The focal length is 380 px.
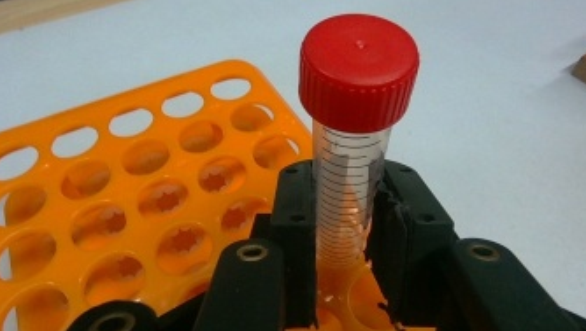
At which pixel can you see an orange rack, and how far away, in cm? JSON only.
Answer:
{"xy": [113, 181], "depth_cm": 14.3}

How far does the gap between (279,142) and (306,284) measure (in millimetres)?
86

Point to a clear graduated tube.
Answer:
(350, 181)

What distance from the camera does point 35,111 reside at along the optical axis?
0.24 meters

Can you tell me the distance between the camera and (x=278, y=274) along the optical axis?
0.07 meters

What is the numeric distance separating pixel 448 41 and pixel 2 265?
28.9cm

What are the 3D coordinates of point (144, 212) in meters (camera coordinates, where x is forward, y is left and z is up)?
(0.136, 0.052, -0.017)

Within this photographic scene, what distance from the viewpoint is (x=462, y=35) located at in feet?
0.94

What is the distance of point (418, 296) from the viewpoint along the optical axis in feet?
0.25

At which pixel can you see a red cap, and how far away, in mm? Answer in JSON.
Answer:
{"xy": [358, 70], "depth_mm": 56}

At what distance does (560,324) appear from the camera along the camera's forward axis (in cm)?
5.0

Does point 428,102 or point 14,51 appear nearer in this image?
point 428,102

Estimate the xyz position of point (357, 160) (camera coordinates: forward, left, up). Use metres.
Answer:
(0.070, -0.012, 0.001)

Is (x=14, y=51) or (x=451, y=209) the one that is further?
(x=14, y=51)

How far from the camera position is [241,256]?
71mm

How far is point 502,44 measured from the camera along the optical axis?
0.913ft

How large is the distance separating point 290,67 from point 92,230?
6.71 inches

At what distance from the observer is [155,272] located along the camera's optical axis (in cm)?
12.0

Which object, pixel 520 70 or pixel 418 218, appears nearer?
pixel 418 218

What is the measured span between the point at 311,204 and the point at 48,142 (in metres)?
0.13
